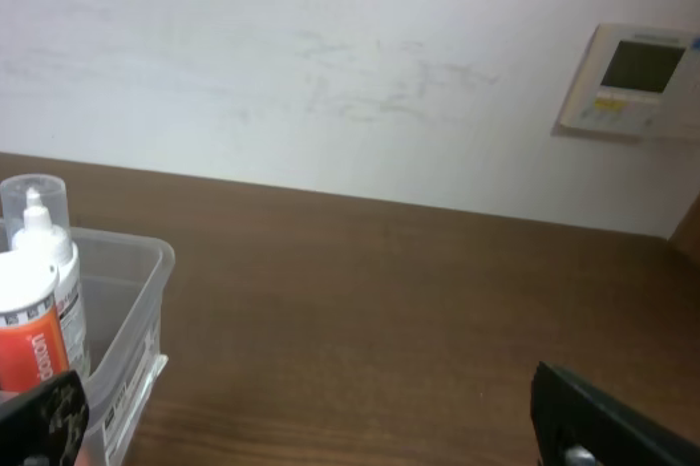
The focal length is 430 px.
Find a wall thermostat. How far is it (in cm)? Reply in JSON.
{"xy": [642, 60], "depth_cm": 50.8}
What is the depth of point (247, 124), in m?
0.58
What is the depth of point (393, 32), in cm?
51.8
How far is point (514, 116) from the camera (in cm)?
55.7
